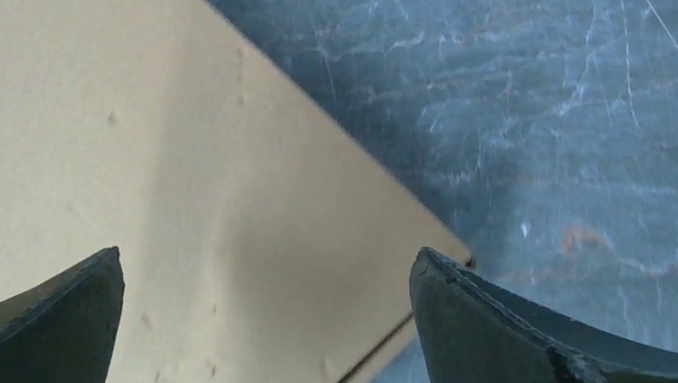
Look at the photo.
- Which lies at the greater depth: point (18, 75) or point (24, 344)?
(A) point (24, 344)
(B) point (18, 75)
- B
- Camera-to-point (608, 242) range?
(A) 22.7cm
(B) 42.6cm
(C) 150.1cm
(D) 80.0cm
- A
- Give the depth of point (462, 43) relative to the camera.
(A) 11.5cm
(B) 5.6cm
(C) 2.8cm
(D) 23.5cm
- D
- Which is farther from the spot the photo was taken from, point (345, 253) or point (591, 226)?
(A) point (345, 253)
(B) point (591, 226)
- B
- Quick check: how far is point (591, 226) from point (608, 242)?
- 0.9cm
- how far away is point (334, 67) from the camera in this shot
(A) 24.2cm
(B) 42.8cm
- A
